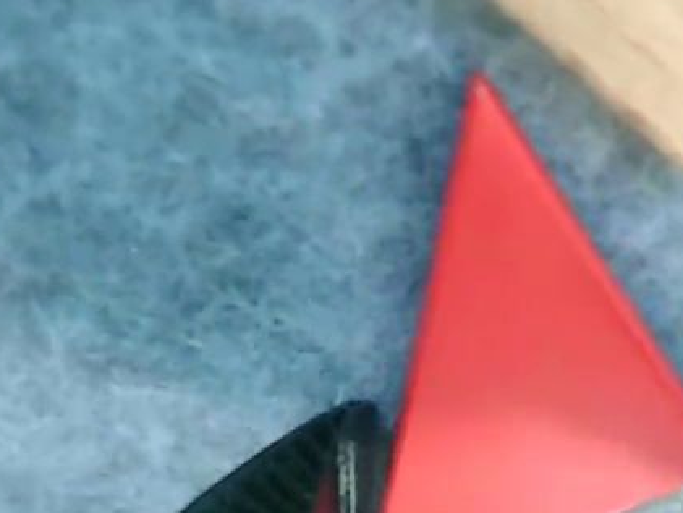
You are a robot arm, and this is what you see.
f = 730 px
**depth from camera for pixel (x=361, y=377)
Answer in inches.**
4.4 in

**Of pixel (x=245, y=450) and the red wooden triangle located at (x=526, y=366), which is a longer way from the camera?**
Pixel (x=245, y=450)

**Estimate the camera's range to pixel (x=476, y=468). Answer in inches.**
4.3 in

